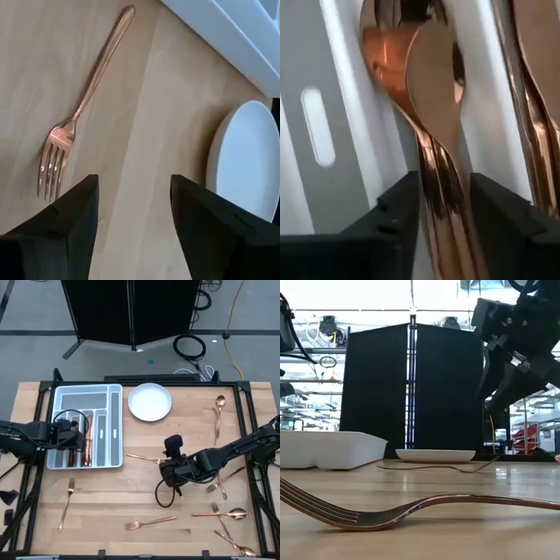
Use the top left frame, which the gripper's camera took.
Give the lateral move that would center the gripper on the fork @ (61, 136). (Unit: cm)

Left by 4.7 cm

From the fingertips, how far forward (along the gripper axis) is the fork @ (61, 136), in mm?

78 mm

